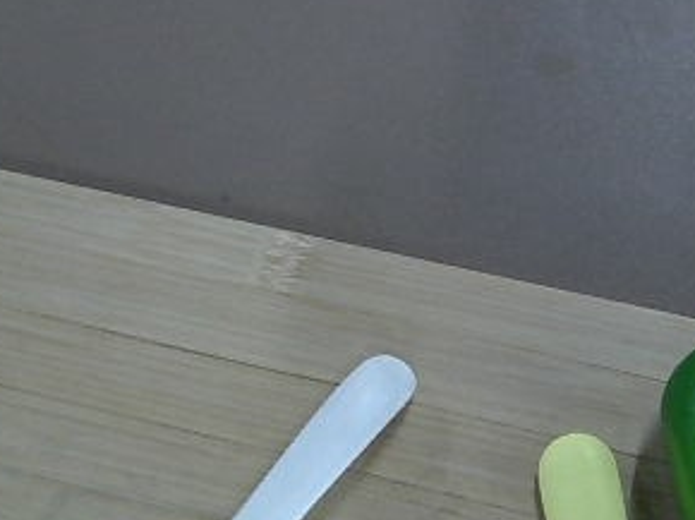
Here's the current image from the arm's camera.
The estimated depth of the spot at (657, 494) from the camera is 302 mm.
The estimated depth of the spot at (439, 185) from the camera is 351 mm.
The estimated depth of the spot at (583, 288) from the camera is 335 mm.
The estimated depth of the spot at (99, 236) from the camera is 351 mm.
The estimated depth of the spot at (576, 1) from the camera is 357 mm.
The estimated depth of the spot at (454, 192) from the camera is 349 mm.
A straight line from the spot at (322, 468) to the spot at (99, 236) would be 102 mm long.
